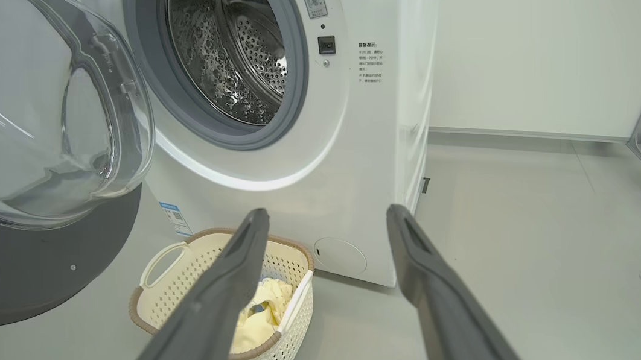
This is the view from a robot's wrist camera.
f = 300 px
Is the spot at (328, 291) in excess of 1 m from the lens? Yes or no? No
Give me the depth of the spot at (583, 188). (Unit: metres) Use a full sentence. The distance from the camera to the spot at (583, 188) is 0.793 m.
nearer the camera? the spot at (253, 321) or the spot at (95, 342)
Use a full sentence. Of the spot at (253, 321) and the spot at (95, 342), the shallower in depth is the spot at (253, 321).
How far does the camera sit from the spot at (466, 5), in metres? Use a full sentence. Along the camera's viewing axis, the spot at (466, 5) is 0.804 m out.
